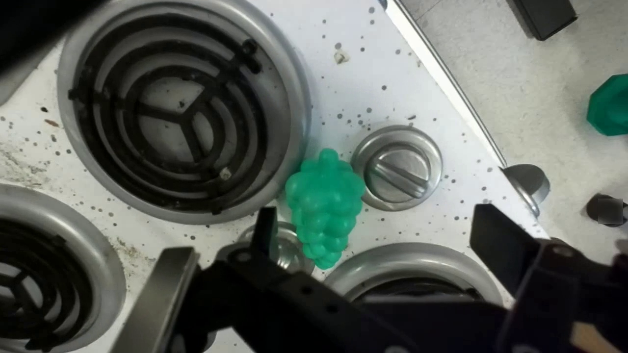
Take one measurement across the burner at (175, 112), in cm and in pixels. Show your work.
True size ≈ 13.4 cm
Opposite edges: (62, 112), (309, 112)
Size in the image = 309 − 62 = 247 px
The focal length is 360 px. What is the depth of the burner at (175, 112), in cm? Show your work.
Distance = focal length × true size / size in the image = 360 × 13.4 / 247 = 19.5 cm
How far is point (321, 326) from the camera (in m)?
0.08
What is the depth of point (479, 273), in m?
0.24
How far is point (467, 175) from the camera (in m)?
0.21
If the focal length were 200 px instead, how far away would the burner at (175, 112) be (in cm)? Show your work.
Distance = focal length × true size / size in the image = 200 × 13.4 / 247 = 10.9 cm
